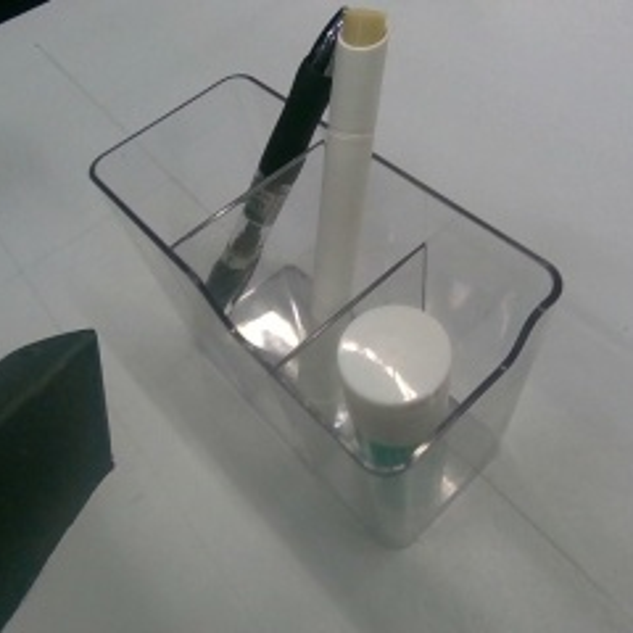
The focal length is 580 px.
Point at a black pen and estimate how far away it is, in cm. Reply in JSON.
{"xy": [280, 159], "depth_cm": 17.5}
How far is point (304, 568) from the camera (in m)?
0.198
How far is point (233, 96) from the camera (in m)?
0.189
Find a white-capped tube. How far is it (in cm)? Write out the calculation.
Pixel: (394, 362)
Opposite edges: (341, 386), (449, 386)
Apparent size = 449 − 341 = 108 px
Actual size ≈ 2.3 cm
Distance from the camera = focal length × actual size ÷ apparent size = 580 × 2.3 ÷ 108 = 12.4 cm
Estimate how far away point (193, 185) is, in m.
0.198
